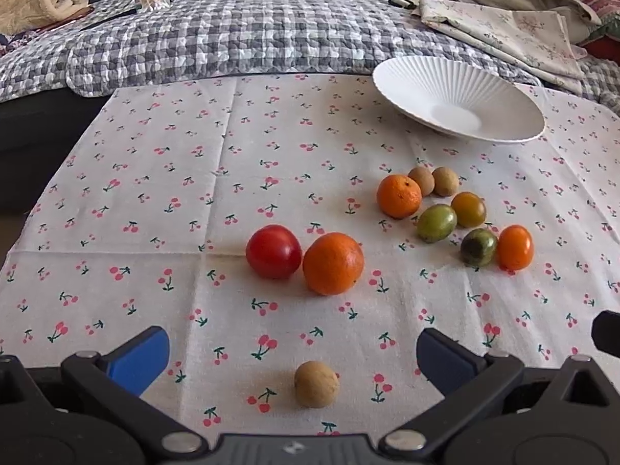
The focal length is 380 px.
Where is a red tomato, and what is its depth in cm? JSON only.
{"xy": [273, 252], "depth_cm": 25.7}
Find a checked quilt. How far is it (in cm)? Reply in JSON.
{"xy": [246, 30], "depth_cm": 49.1}
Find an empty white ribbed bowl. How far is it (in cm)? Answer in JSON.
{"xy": [459, 107], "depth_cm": 44.3}
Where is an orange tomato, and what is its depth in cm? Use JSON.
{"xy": [515, 248], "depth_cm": 26.1}
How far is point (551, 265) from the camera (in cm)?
27.3
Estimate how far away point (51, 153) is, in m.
0.567
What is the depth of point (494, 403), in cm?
7.1
